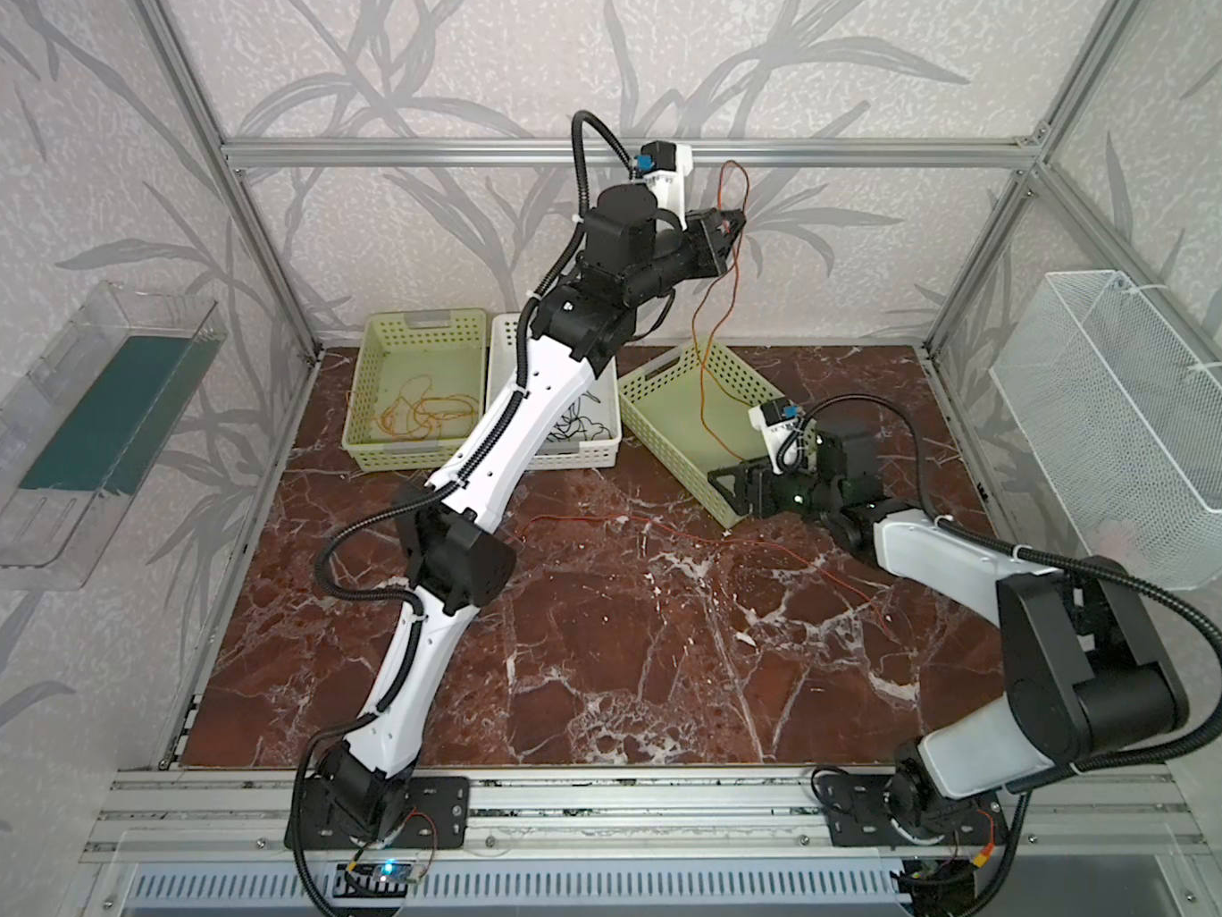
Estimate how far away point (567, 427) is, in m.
1.10
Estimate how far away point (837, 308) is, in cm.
123.2
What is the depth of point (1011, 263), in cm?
107.5
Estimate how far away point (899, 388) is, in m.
1.18
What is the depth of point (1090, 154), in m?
0.91
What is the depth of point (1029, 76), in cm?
90.6
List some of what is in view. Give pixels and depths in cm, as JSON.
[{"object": "aluminium base rail", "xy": [1047, 813], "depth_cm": 76.3}, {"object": "white wire mesh basket", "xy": [1176, 484], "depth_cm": 62.5}]
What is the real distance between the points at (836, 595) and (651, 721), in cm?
31.7
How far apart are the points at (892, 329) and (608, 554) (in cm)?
72.9
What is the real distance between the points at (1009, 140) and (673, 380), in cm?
61.6
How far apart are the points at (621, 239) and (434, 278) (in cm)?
66.6
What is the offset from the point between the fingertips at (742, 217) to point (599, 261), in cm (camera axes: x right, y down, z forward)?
-16.5, 7.9, -13.6
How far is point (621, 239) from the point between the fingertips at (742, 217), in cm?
22.8
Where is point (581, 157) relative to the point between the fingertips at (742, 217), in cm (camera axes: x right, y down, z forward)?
-18.2, -0.8, -16.3
